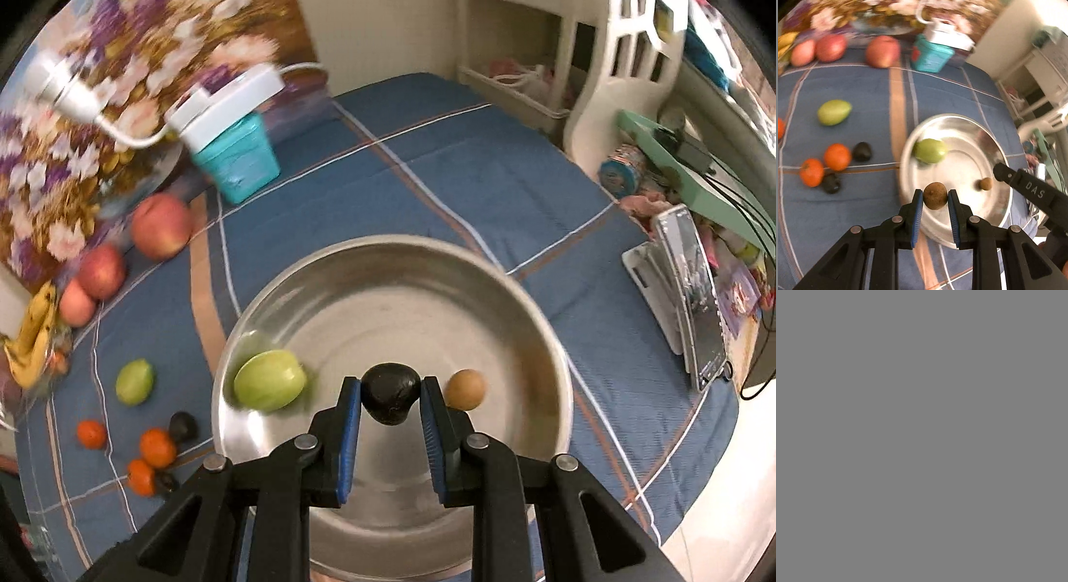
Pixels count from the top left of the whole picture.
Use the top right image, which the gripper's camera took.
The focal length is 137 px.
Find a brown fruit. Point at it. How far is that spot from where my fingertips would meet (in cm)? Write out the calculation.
Where the fingertips would meet: at (933, 192), depth ~ 13.1 cm
Brown fruit: at (935, 196), depth ~ 11.7 cm
Ahead = object depth - fingertip depth = 11.7 - 13.1 = -1.4 cm
Right of the fingertips ~ 0.2 cm
Down from the fingertips ~ 0.0 cm
Total distance = sqrt(ahead**2 + right**2 + down**2) = sqrt((-1.4)**2 + 0.2**2 + 0.0**2) = 1.4 cm
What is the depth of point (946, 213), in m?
0.206
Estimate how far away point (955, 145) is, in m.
0.260
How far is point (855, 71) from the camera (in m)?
0.205
